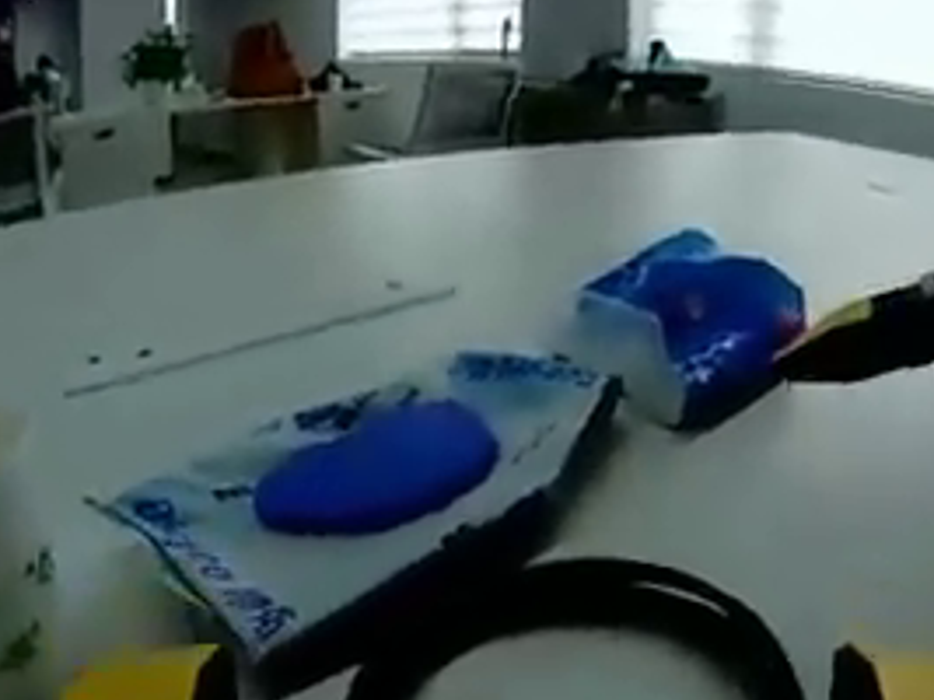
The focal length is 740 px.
(1) Quick one: depth of the small blue packet at (690, 320), in centimetres?
Solution: 38.5
(2) How wide is the small blue packet at (690, 320), so I know how far to open the claw, in centimetres?
Solution: 10.5
